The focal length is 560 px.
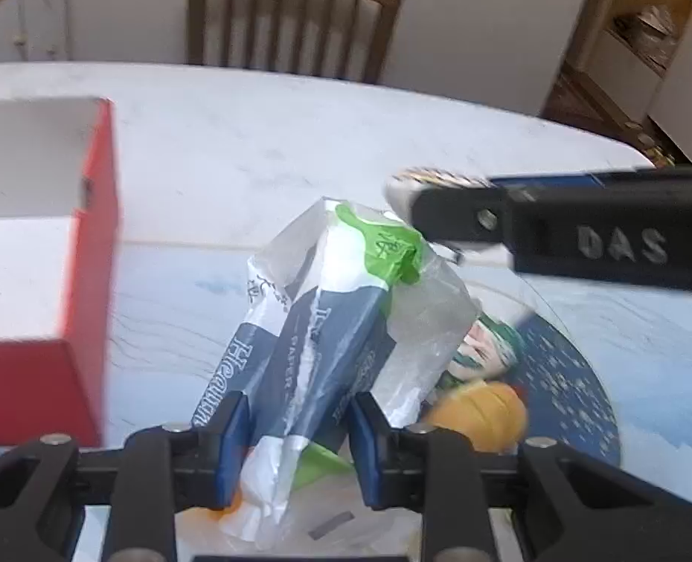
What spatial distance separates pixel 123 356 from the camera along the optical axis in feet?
1.101

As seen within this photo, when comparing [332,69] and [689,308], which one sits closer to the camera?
[689,308]

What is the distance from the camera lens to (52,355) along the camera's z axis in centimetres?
21.5

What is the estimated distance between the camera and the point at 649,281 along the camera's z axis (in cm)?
10.6

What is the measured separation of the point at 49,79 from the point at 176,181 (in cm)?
25.5

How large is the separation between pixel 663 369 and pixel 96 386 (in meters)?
0.445

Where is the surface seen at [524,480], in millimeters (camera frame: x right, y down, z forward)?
(32, 35, 90)

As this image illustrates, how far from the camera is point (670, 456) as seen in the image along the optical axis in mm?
366

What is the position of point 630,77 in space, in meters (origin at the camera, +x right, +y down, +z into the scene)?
(1.535, -1.068, 2.542)

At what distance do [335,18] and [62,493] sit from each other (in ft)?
4.003

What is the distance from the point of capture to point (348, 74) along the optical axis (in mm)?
1212

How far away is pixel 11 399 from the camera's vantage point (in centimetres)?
23.4

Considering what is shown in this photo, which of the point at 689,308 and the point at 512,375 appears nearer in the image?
the point at 512,375

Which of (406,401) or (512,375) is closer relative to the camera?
(406,401)

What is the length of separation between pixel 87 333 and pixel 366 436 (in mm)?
196

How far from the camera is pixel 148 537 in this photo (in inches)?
2.48

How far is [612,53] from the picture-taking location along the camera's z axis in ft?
8.741

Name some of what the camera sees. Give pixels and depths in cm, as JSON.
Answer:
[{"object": "wooden chair", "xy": [292, 13], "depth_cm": 111.9}]
